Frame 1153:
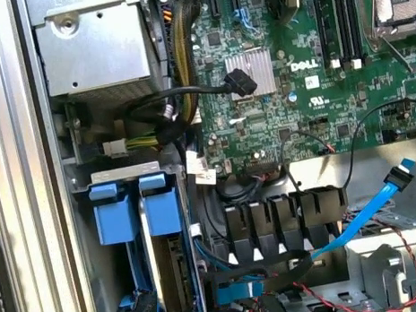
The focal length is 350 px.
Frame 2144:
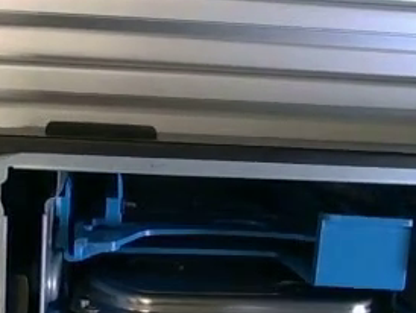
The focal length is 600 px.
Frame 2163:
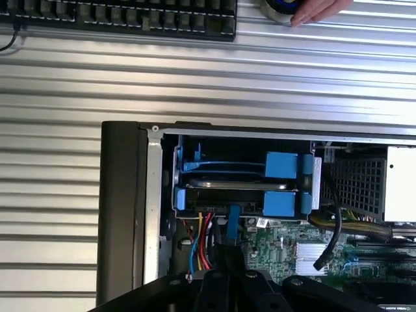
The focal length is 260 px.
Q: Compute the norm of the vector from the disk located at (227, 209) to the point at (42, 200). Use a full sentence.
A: The Euclidean distance from the disk located at (227, 209) to the point at (42, 200) measures 29.4 cm.
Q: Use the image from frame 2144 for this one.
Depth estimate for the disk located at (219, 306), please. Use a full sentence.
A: The disk located at (219, 306) lies at roughly 17.4 cm from the camera.
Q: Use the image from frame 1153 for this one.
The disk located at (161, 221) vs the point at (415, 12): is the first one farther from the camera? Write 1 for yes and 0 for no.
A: 0
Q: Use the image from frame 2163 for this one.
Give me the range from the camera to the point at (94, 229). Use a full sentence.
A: The z-distance from the camera to the point at (94, 229) is 36.4 cm.
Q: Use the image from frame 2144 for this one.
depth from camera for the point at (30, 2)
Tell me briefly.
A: The scene depth at the point at (30, 2) is 30.6 cm.
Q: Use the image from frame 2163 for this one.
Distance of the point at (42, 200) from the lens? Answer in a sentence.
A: The distance between the camera and the point at (42, 200) comes out to 35.9 cm.
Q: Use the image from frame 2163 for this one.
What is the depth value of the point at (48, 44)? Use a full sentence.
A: In camera coordinates, the point at (48, 44) has a depth of 35.5 cm.
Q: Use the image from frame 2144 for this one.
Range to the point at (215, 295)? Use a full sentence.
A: The camera is separated from the point at (215, 295) by 17.6 cm.
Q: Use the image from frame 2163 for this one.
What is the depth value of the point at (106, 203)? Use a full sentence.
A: From where the picture was taken, the point at (106, 203) is about 19.4 cm away.
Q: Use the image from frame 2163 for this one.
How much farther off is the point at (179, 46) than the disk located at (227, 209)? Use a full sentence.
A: Subtracting the depth of the disk located at (227, 209) from that of the point at (179, 46) gives 15.9 cm.
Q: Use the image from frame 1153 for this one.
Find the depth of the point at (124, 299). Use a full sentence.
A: The distance between the lens and the point at (124, 299) is 26.6 cm.
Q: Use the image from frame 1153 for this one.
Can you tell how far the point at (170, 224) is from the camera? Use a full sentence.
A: The point at (170, 224) appears at a camera distance of 22.5 cm.
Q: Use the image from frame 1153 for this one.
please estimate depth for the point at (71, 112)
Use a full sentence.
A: The distance between the lens and the point at (71, 112) is 23.7 cm.
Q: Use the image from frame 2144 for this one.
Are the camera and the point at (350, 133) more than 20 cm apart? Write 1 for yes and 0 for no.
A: 1
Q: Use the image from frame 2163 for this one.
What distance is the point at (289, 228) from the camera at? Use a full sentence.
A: The camera sees the point at (289, 228) at a depth of 35.6 cm.
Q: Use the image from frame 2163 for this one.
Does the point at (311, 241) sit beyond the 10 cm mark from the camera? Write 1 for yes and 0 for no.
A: 1
